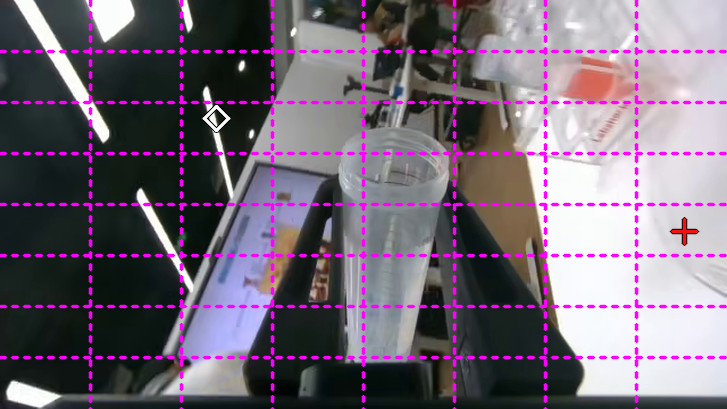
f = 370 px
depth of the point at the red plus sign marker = 21 cm.
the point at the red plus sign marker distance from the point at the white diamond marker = 557 cm.
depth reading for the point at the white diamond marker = 519 cm.
